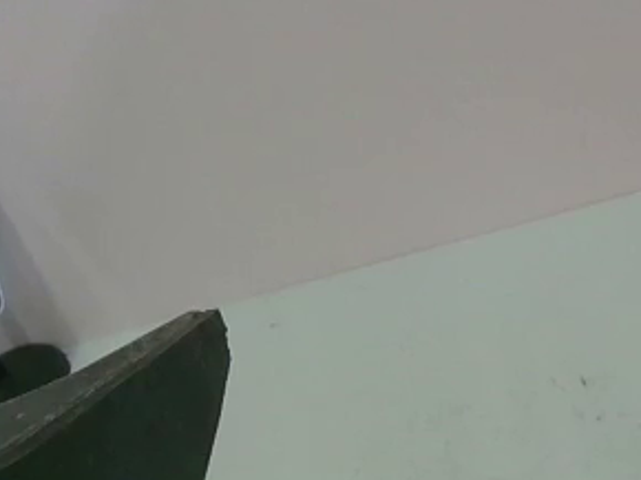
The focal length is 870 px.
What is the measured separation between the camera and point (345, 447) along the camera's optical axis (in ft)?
2.043

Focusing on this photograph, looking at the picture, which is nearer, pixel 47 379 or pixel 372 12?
pixel 372 12

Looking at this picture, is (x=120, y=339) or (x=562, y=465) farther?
(x=120, y=339)

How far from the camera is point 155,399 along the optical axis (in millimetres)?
124

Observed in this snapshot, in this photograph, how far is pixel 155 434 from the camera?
124 mm

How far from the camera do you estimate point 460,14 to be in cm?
70.9

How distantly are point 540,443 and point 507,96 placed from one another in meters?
0.319

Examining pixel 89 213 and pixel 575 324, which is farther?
pixel 89 213

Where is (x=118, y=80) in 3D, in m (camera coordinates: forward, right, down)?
(0.755, -0.164, -0.132)

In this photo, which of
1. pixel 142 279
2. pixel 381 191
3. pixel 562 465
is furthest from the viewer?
pixel 142 279

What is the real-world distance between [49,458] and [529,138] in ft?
2.310

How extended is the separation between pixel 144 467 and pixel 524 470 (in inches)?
18.32

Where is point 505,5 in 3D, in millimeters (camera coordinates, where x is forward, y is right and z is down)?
(702, 153, -195)

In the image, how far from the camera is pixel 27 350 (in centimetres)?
87.3

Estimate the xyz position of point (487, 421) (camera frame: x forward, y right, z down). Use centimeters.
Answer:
(59.4, 11.6, 12.6)

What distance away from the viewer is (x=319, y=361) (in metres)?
0.724

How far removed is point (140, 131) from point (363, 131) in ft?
0.622

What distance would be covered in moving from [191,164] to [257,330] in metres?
0.158

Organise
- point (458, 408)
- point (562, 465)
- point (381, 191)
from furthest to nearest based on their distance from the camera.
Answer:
point (381, 191), point (458, 408), point (562, 465)

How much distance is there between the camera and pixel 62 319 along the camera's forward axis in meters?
0.875

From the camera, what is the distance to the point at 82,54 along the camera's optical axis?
0.745m

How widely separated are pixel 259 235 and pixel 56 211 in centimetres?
17.8

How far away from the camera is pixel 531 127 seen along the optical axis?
0.753 metres
